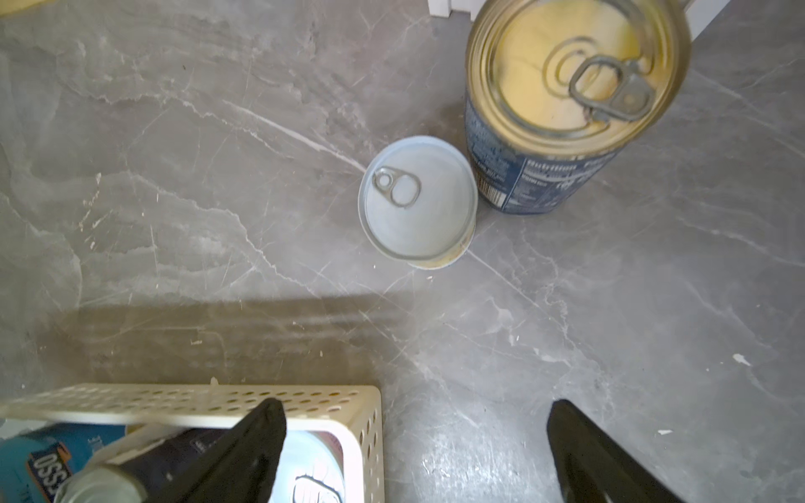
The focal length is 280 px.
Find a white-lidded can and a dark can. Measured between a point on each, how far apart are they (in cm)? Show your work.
White-lidded can: at (417, 196), depth ≈ 18.0 cm
Dark can: at (577, 68), depth ≈ 12.2 cm
Offset across the image ≈ 7.8 cm
Depth offset = 18.0 - 12.2 = 5.8 cm
Straight-line distance = √(offset across the image² + depth offset²) = √(7.8² + 5.8²) = 9.7 cm
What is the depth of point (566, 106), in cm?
12.2
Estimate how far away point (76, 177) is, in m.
0.315
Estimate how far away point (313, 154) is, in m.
0.265
